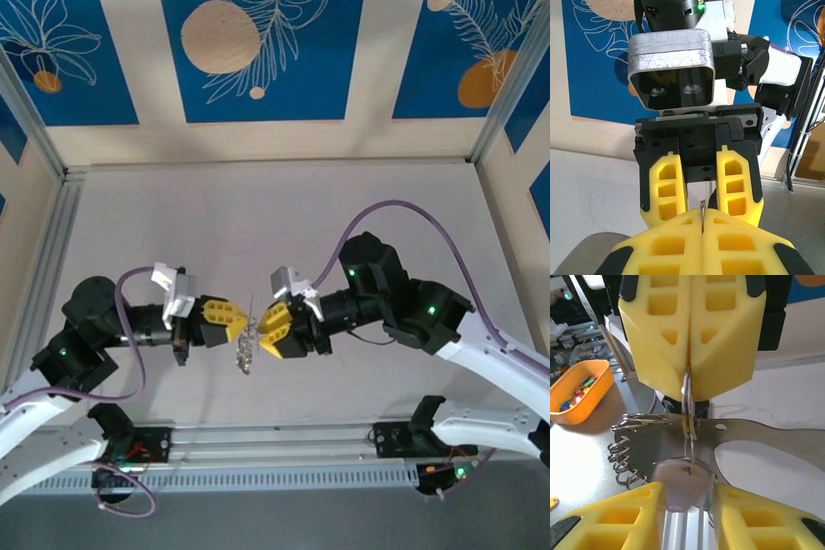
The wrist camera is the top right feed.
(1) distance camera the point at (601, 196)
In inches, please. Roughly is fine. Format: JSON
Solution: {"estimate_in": 25}
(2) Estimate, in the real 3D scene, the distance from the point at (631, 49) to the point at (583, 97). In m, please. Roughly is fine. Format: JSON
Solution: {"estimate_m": 0.74}
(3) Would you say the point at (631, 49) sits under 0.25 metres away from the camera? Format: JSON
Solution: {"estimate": true}
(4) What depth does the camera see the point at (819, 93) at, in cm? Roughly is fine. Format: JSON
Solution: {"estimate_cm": 66}
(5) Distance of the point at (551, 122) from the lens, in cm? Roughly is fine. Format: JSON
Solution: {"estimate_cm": 82}
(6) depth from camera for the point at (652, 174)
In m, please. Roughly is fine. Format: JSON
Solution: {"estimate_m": 0.14}
